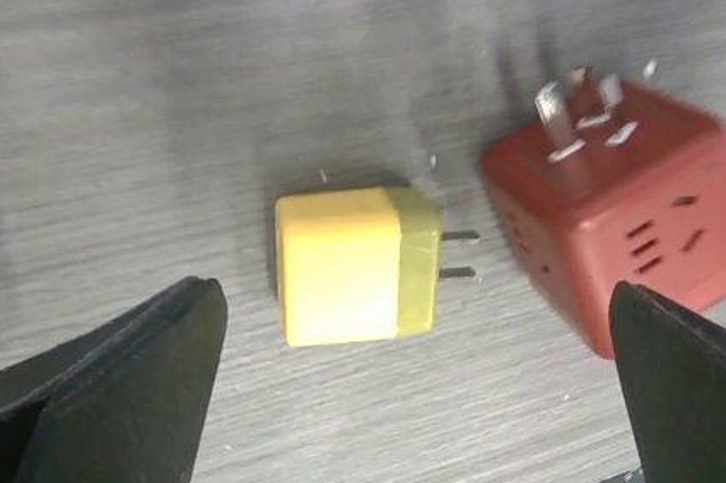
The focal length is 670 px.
If the yellow plug at (354, 265) is to end up where the red cube socket at (619, 221) is now, must it go right or left in the camera view?

right

If a vertical line is drawn on the image halfway between the yellow plug at (354, 265) and the red cube socket at (619, 221), is the yellow plug at (354, 265) to its left or right?

left

